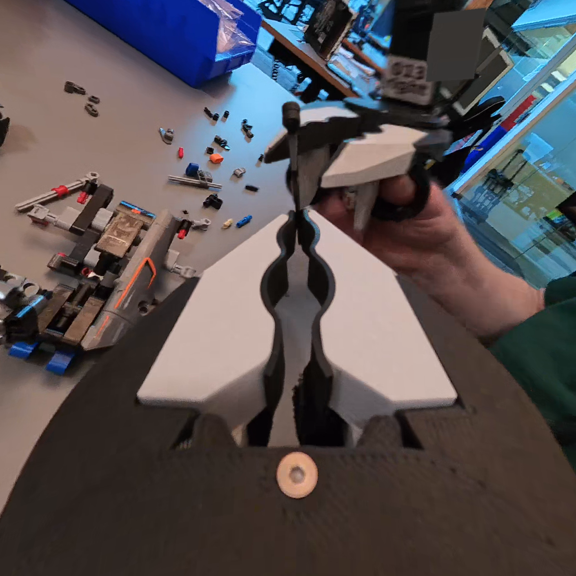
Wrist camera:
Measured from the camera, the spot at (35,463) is 6.0 centimeters away.
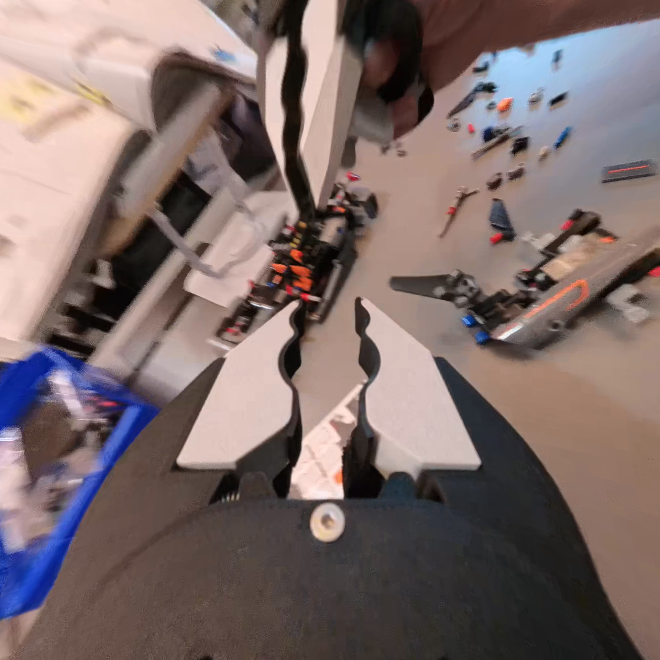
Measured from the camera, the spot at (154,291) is 54.2 centimeters away.
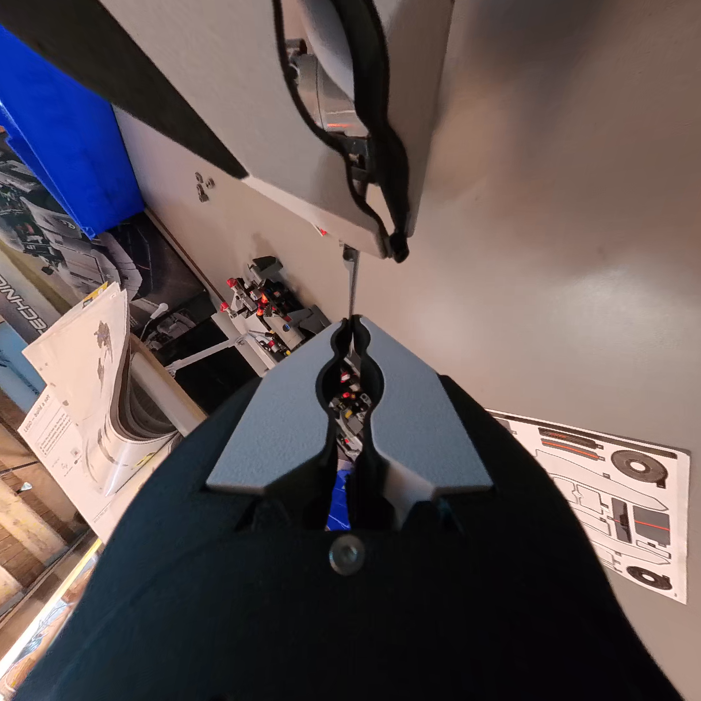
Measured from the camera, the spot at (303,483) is 6.8 centimeters away.
